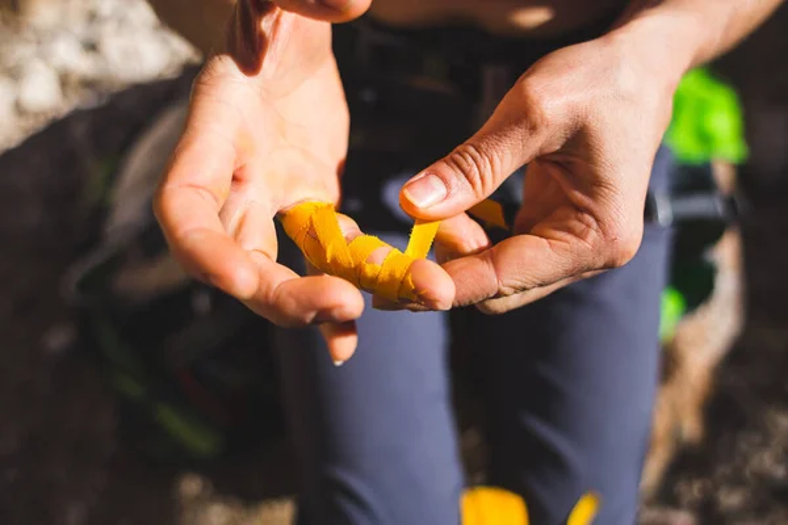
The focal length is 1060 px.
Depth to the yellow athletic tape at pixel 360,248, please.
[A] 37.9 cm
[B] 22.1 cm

A

